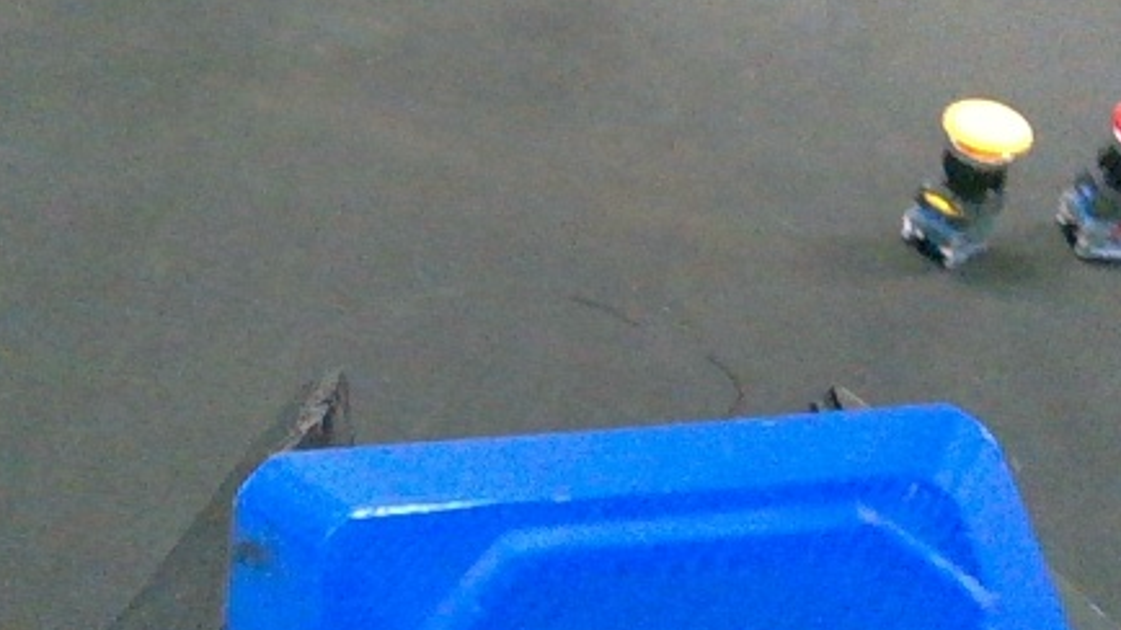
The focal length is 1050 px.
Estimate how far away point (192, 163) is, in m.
0.59
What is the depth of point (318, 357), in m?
0.47
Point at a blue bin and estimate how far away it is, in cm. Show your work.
Pixel: (783, 605)
Opposite edges: (231, 600), (1055, 600)
Size in pixels = 1055 - 231 = 824 px
True size ≈ 4.9 cm
Distance = focal length * true size / size in pixels = 1050 * 4.9 / 824 = 6.2 cm
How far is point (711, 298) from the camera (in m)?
0.51
